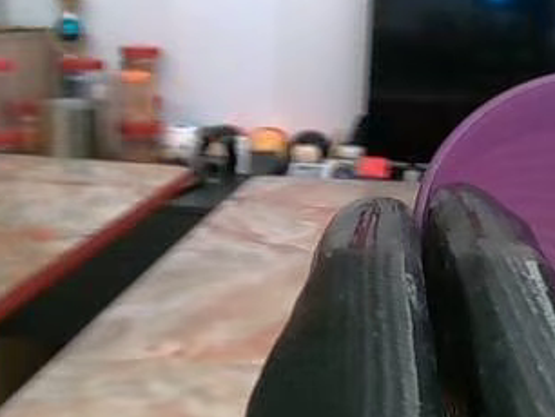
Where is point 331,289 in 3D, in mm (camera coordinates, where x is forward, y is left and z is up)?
(72, -5, -8)

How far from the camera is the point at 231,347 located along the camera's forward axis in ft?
1.880

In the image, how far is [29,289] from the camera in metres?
0.727

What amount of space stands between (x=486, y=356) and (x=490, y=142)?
0.070 metres

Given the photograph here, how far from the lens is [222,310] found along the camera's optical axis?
2.092ft

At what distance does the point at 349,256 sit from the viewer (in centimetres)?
7.5

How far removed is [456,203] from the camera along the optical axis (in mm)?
90

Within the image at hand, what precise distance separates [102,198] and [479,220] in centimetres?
94.1

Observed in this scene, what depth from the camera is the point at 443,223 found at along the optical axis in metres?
0.087

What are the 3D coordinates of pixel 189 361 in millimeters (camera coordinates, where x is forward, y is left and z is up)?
(553, 63, -112)

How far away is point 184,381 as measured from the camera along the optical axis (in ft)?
1.720

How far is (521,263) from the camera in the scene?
71 mm

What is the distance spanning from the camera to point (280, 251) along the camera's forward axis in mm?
794

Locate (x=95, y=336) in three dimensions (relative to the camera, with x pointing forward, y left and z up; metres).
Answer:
(0.597, 0.141, -0.100)
